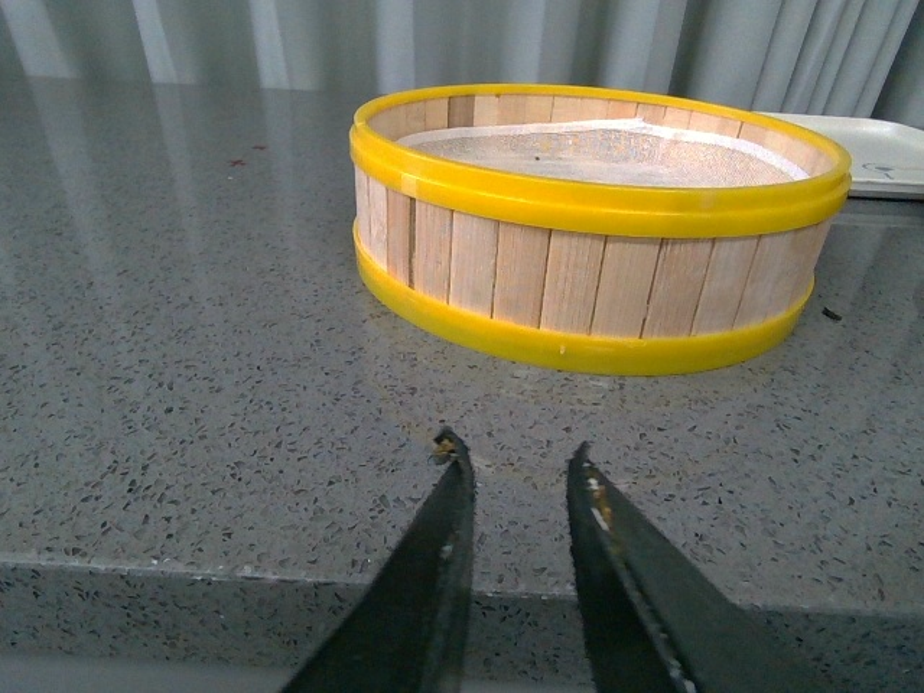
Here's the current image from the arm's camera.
(1) How far forward of the tool tip is the yellow-rimmed wooden steamer basket @ x=556, y=273, along the tool axis (centimeters)? Digits only.
Solution: 10.5
(2) How much do the fingers need to go left or right to get in line with the yellow-rimmed wooden steamer basket @ x=556, y=273 (centimeters)? Digits only. Use signs: + is right.
Solution: 2.3
